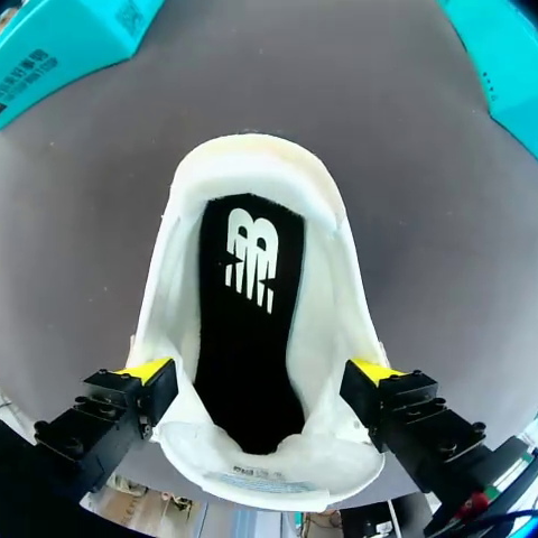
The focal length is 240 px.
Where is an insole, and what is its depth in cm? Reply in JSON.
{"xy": [251, 275], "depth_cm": 14.0}
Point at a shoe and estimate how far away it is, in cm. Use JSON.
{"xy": [253, 305], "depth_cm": 14.3}
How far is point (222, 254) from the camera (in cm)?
13.9
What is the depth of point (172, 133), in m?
0.158
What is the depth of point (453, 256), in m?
0.163
